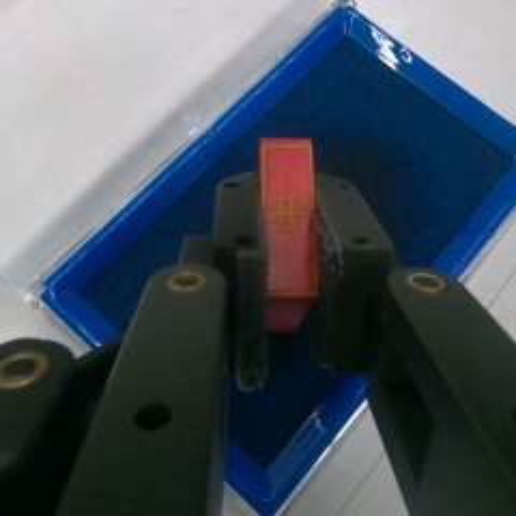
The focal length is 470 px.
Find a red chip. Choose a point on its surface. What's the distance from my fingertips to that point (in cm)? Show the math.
Where the fingertips would meet: pixel (270, 237), depth ≈ 10.8 cm
Red chip: pixel (284, 153), depth ≈ 10.6 cm
Forward = object depth - fingertip depth = 10.6 - 10.8 = -0.2 cm
Right of the fingertips ≈ 0.3 cm
Down from the fingertips ≈ -1.9 cm
Total distance = sqrt(forward^2 + right^2 + down^2) = sqrt((-0.2)^2 + 0.3^2 + (-1.9)^2) = 1.9 cm
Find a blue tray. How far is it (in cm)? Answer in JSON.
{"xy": [443, 166], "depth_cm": 13.9}
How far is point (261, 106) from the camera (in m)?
0.142
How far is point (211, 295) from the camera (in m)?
0.075
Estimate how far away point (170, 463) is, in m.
0.048
